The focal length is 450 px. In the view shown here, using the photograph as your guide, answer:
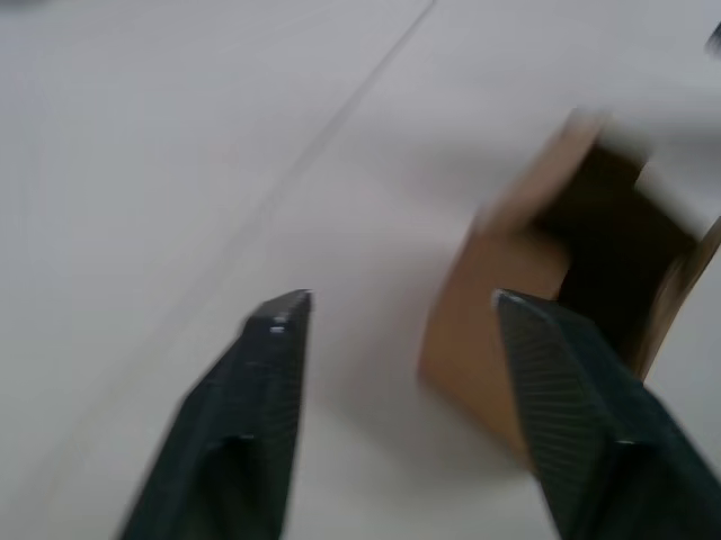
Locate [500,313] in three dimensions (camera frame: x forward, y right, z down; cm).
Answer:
(9.9, 3.1, 1.1)

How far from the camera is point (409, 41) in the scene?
383 mm

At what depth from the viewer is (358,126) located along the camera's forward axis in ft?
1.042

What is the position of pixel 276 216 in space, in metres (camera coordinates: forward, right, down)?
(0.271, -0.051, -0.030)

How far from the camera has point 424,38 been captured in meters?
0.385

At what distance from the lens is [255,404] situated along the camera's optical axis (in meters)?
0.060

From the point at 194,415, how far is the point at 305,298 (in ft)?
0.117

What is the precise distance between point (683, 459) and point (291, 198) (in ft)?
0.815

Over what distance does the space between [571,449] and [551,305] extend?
0.026m

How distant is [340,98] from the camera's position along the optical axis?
1.108 feet

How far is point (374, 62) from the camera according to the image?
366mm

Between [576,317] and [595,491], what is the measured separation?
27 millimetres

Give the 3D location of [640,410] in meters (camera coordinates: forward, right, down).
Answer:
(0.060, 0.038, 0.020)

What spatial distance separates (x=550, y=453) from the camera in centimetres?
7.2

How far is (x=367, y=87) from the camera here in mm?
346

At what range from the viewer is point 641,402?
61 mm
